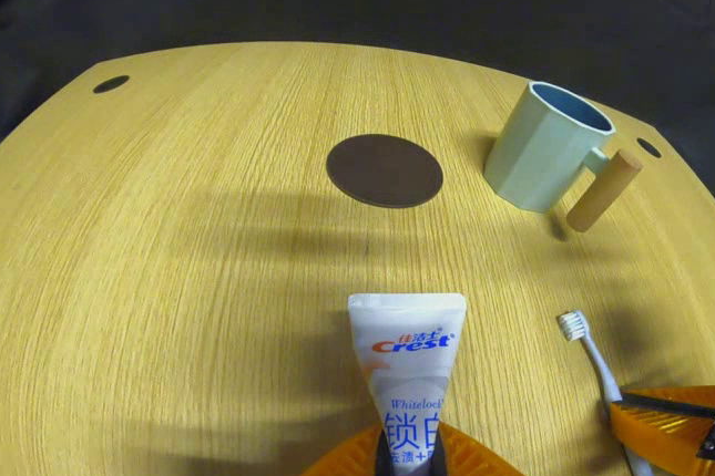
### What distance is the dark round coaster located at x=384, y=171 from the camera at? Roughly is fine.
About 26 cm from the camera.

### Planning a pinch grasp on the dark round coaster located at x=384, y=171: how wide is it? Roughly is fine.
Roughly 9 cm.

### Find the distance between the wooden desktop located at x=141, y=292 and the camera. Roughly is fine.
Somewhere near 17 cm.

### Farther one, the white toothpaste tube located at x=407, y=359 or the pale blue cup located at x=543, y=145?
The pale blue cup is deeper.

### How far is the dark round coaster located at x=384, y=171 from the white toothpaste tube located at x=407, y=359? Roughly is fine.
About 19 cm, straight-line.

